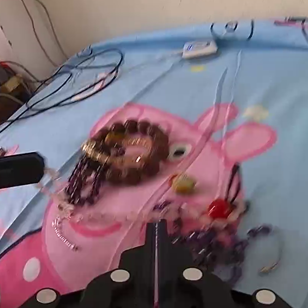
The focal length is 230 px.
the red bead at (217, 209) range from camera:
0.15 m
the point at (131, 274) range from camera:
0.07 m
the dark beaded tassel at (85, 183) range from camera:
0.21 m
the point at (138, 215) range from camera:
0.18 m
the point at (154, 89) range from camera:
0.33 m
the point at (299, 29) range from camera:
0.28 m
